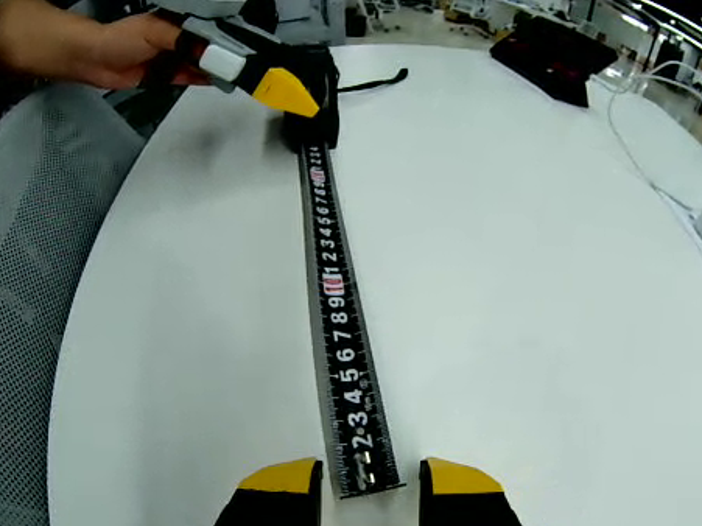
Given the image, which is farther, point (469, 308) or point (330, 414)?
point (469, 308)

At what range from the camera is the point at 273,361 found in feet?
0.512

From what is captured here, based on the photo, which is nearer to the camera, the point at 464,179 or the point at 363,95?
the point at 464,179

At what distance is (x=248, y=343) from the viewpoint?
0.535ft

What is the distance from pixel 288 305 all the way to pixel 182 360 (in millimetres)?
67

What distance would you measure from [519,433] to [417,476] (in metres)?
0.054

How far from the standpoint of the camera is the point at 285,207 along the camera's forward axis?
226 mm

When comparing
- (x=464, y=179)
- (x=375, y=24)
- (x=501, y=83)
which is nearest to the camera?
(x=464, y=179)

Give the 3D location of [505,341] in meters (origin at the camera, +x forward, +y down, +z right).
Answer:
(0.158, 0.041, 0.082)

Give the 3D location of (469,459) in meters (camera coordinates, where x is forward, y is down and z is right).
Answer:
(0.123, 0.089, 0.053)

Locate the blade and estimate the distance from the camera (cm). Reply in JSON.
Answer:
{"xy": [341, 307], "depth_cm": 16.5}

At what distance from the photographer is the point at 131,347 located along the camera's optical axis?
0.161 m

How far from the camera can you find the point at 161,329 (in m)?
0.168

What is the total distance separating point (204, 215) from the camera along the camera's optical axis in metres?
0.227

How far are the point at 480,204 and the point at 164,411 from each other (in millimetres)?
240

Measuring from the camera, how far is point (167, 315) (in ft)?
0.571

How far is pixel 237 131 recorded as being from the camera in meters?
0.310

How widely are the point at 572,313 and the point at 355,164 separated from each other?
191mm
